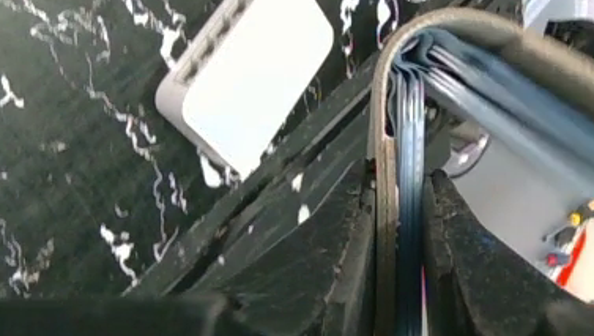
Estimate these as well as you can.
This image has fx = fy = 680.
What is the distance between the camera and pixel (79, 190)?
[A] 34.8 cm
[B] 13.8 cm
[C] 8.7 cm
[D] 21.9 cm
A

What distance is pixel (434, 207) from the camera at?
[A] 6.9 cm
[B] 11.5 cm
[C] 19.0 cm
B

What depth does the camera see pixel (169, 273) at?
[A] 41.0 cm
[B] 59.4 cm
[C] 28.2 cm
A

